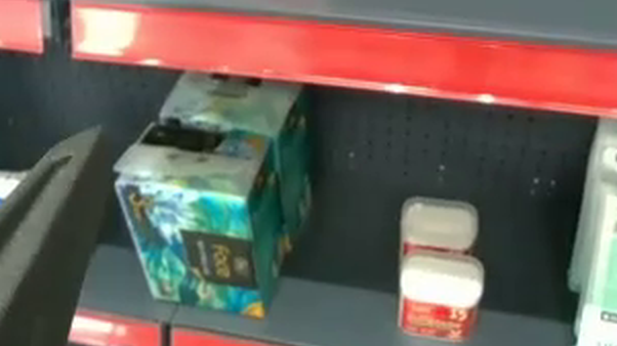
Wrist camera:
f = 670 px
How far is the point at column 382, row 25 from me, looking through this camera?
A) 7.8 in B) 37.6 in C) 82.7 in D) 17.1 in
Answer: D) 17.1 in
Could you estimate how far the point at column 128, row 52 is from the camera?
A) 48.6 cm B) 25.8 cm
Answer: A) 48.6 cm
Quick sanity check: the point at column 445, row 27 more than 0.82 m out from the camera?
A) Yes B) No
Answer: B) No
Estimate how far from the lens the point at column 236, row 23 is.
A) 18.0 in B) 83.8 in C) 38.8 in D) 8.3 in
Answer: A) 18.0 in
